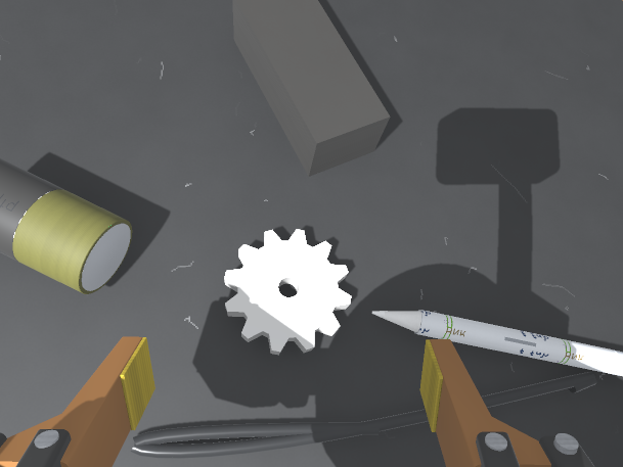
Is the surface at [191, 183] at less than 10 cm from the camera? (yes/no)
=> No.
Would you say the surface at [485, 141] lies more than 60 cm from where the camera is? (yes/no)
=> No.
Please tell me the depth of the block @ [307, 75] as seen from the camera.
=> 21.7 cm.
Depth estimate for the surface at [430, 147], please.
=> 24.7 cm.
Distance of the gear @ [277, 309] from the lens?
=> 19.5 cm.
More than 8 cm between the camera and the battery @ [39, 223]? (yes/no)
=> Yes.
